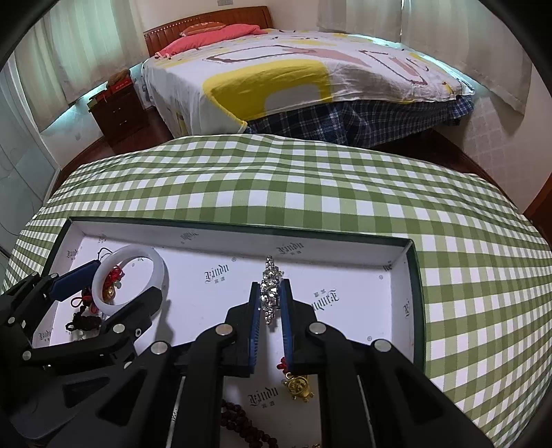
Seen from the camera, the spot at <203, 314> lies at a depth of 13.1 cm.
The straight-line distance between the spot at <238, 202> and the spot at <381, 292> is 12.7 cm.
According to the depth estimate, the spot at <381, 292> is 12.5 cm from the camera.
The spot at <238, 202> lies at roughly 16.6 cm from the camera.
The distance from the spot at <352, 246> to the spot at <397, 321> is 5.8 cm.
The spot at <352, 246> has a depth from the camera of 12.1 cm.
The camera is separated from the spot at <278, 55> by 30.7 cm.
